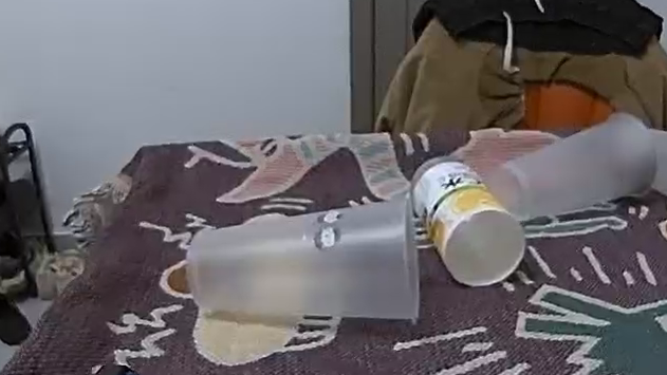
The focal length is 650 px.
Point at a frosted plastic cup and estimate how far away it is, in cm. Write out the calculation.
Position in the image: (346, 262)
Edge pixels: (302, 216), (302, 316)
Span in the image = 316 - 216 = 100 px
Real span ≈ 6.8 cm
Distance from the camera = focal length × real span / span in the image = 650 × 6.8 / 100 = 44.2 cm
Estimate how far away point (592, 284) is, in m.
0.489
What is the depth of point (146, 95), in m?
1.830
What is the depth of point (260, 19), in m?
1.827
